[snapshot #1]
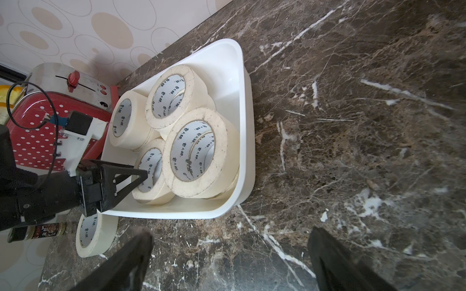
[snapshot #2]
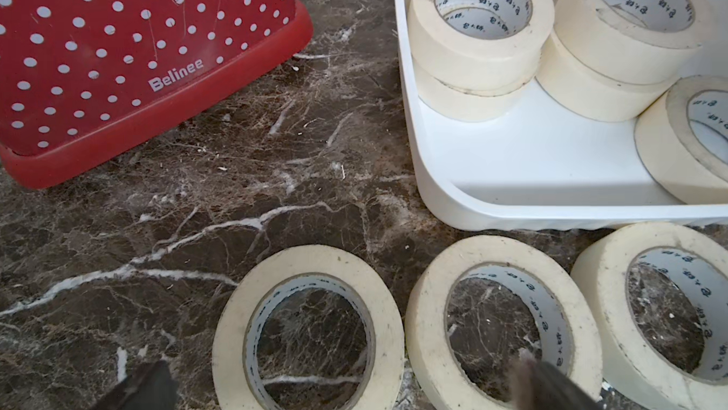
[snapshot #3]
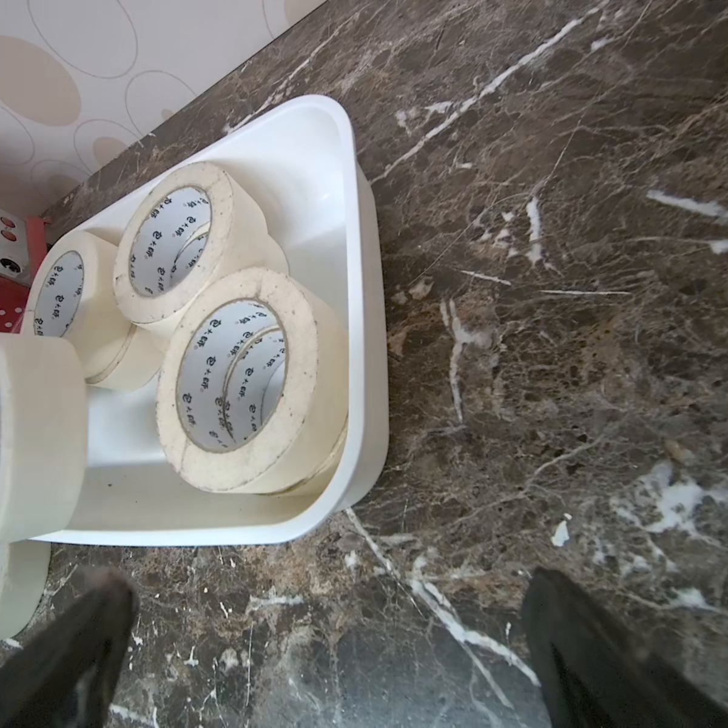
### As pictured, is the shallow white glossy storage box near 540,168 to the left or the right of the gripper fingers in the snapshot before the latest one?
right

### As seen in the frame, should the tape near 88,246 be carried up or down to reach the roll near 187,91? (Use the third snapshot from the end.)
up

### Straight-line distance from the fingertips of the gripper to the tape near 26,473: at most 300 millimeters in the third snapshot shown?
Yes

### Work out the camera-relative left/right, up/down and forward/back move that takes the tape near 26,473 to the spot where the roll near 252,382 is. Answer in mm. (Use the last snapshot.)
105 right, then 41 up, then 69 forward

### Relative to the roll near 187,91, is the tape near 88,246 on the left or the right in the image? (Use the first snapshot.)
left

